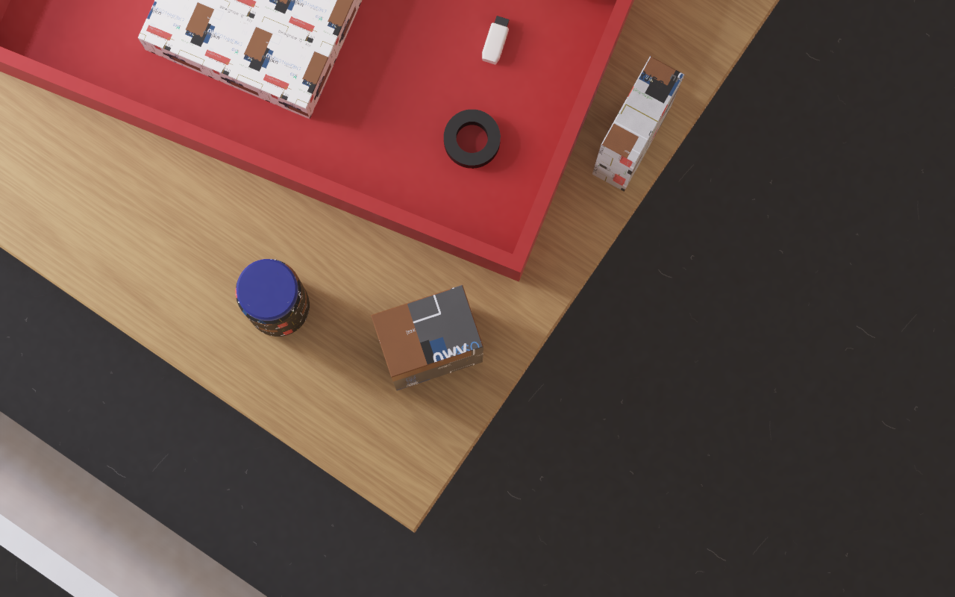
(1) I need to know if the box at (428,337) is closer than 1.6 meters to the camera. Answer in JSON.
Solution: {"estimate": false}
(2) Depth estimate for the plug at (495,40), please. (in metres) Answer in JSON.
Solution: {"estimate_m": 2.45}
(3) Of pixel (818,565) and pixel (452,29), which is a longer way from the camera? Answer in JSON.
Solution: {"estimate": "pixel (818,565)"}
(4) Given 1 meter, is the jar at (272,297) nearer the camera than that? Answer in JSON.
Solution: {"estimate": false}
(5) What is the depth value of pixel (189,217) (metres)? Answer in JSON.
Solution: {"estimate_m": 2.45}
